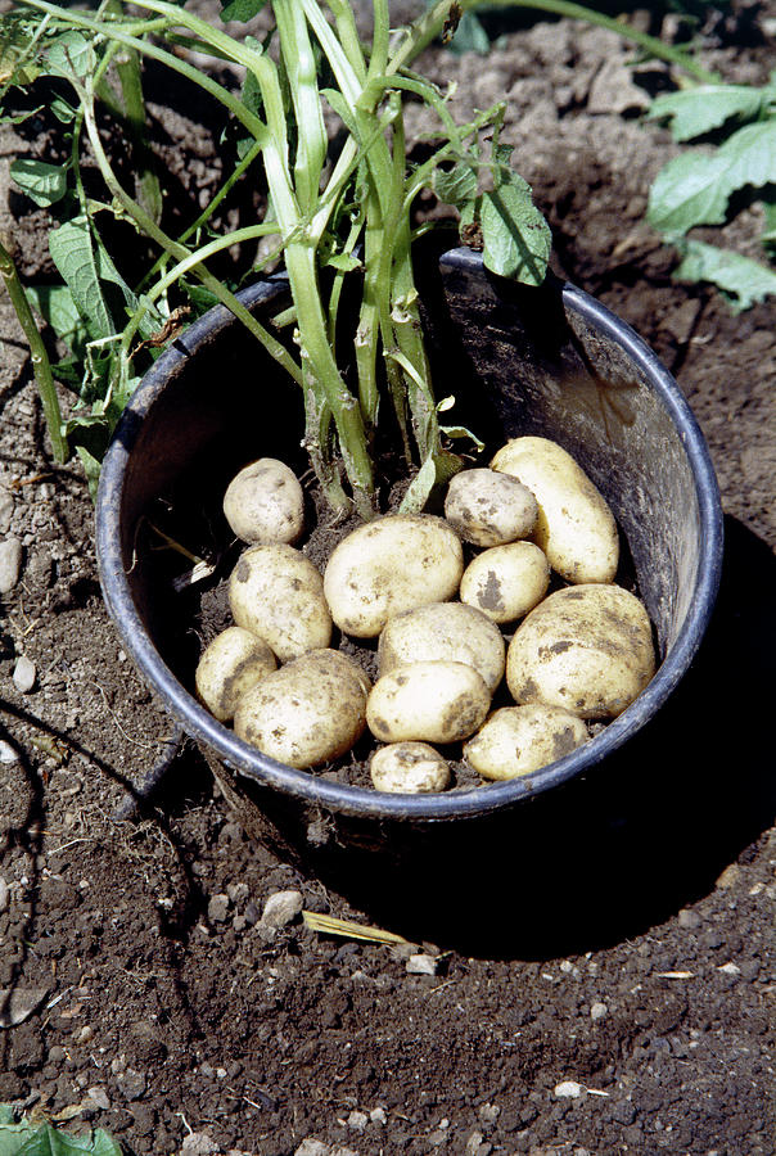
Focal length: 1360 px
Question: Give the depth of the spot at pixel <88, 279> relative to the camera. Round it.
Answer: ~28 in.

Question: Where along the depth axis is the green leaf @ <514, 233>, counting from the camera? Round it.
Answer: ~26 in.

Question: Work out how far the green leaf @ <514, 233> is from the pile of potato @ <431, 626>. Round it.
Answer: ~8 in.

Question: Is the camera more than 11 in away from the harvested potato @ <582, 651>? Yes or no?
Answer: Yes.

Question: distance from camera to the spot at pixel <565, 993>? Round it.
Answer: ~27 in.

